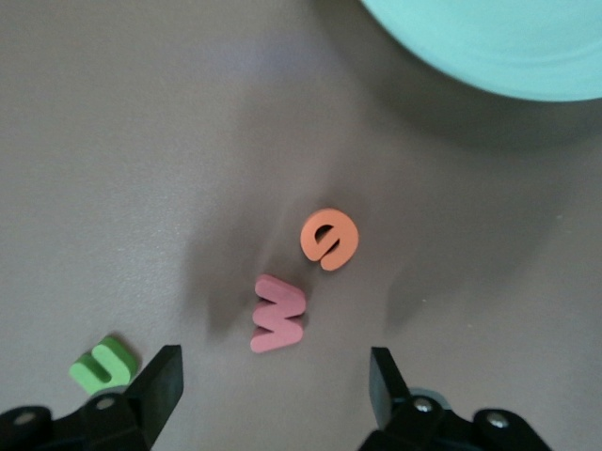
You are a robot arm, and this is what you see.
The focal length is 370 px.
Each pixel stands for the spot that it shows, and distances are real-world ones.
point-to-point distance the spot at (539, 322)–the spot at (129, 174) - 20.7 cm
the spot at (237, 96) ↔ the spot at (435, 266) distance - 11.8 cm
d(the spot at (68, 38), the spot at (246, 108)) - 7.8 cm
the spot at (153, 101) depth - 15.5 cm
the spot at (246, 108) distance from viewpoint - 15.6 cm
